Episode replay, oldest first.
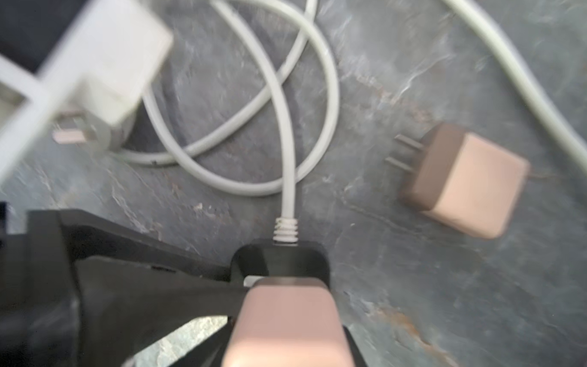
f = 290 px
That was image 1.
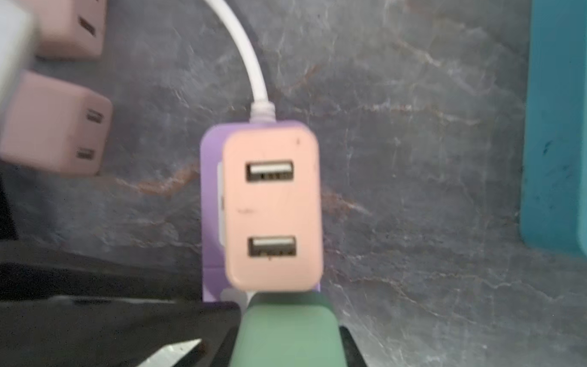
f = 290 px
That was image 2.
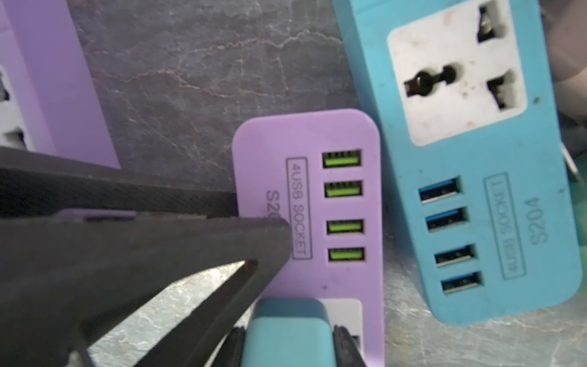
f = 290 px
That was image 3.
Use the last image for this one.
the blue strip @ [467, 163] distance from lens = 3.6 in
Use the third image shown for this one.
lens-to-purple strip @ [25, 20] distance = 3.9 in
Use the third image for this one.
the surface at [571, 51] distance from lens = 3.4 in
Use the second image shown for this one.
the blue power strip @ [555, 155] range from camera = 5.0 in
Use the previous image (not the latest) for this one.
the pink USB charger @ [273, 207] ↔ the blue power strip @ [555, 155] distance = 5.1 in
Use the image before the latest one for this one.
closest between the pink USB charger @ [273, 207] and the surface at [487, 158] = the pink USB charger @ [273, 207]
